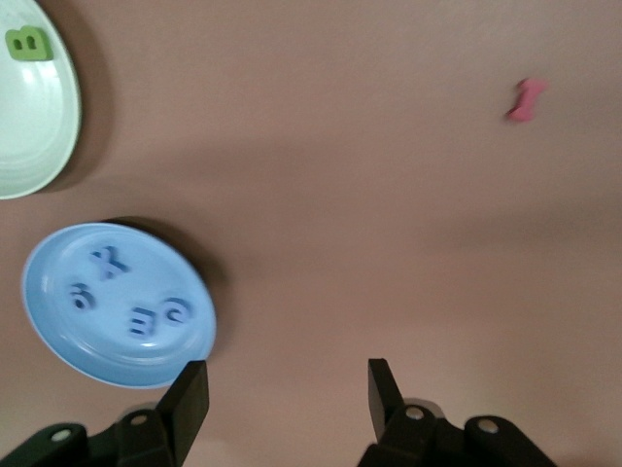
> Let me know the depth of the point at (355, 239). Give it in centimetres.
Approx. 35.3 centimetres
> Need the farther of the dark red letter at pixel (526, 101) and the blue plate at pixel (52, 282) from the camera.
The blue plate
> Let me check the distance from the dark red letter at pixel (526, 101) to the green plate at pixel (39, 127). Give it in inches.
Approx. 16.1 inches
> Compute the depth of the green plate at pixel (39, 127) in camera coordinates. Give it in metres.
Approx. 0.322 metres
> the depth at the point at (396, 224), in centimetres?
Approx. 34.6 centimetres
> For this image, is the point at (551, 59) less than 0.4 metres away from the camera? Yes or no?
Yes
